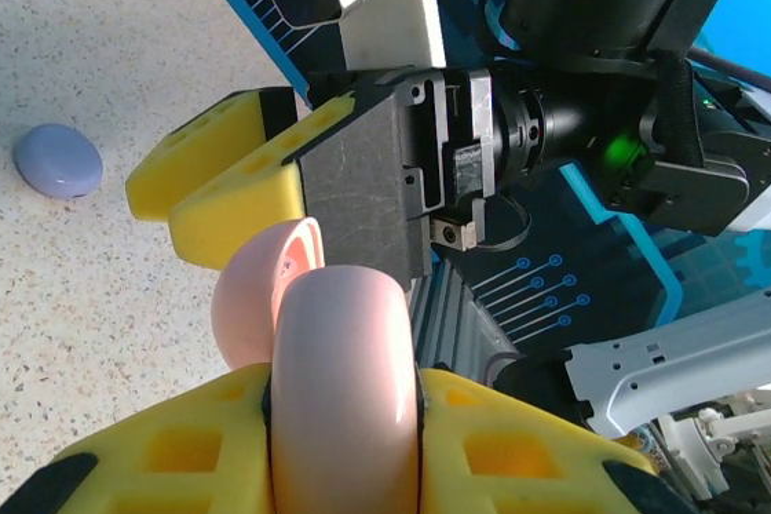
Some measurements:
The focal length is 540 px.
Q: To grasp the lavender round case located at 58,161, what opening width is needed? No need to be exact.
A: approx. 0.05 m
Q: What is the depth value of the lavender round case located at 58,161? No need to be exact.
A: approx. 0.31 m
